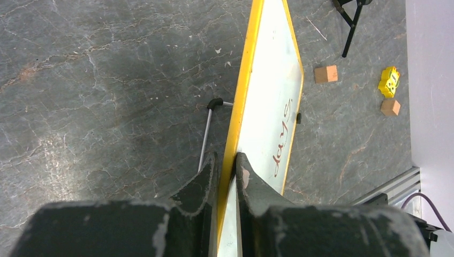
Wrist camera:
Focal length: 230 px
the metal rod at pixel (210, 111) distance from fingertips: 204mm
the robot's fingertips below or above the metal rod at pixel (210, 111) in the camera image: below
